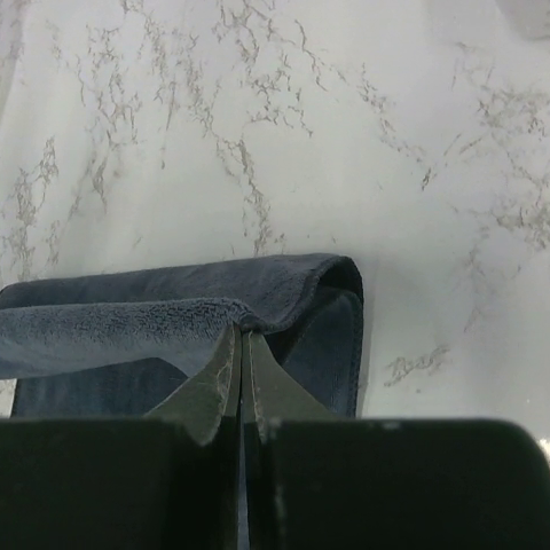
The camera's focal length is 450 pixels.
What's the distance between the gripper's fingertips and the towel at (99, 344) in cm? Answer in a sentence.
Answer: The towel at (99, 344) sits 10 cm from the gripper's fingertips.
